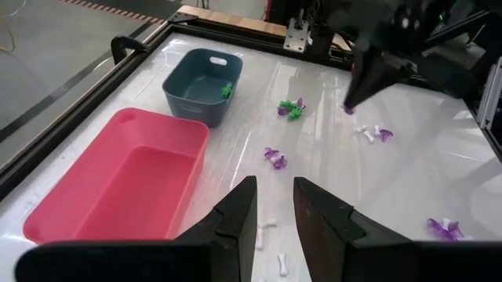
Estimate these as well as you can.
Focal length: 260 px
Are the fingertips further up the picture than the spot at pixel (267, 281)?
Yes.

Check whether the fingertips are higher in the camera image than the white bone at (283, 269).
Yes.

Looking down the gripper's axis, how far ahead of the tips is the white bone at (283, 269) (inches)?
Approx. 4.9 inches.

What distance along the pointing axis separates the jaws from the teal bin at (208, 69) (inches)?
It's 16.5 inches.

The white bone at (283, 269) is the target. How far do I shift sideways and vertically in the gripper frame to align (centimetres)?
Move the gripper 2.4 centimetres right and 17.9 centimetres down.

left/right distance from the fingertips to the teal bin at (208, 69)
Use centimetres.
It comes to 10.0 centimetres left.

